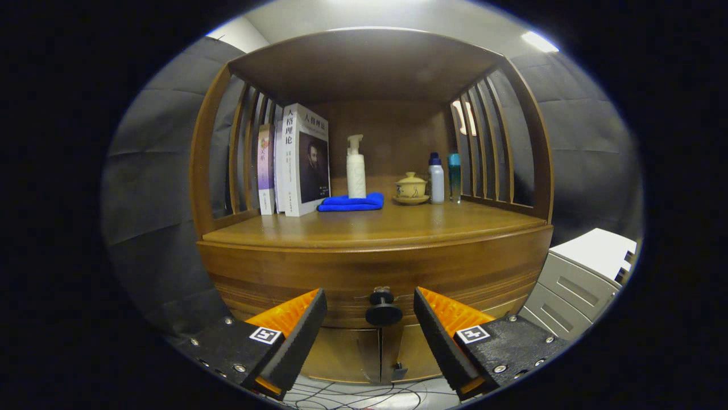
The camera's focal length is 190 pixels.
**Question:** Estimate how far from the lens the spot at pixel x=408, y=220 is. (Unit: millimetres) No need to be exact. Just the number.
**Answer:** 272

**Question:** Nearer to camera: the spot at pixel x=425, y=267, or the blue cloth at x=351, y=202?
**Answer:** spot at pixel x=425, y=267

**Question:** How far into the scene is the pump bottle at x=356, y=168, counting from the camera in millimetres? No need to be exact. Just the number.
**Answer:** 418

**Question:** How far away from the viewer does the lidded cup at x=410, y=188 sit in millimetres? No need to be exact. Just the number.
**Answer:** 406

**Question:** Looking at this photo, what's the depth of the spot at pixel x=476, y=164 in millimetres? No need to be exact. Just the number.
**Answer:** 403

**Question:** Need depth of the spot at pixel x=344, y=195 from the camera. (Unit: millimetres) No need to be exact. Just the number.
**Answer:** 477

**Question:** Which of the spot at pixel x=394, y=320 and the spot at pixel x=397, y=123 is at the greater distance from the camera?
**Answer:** spot at pixel x=397, y=123

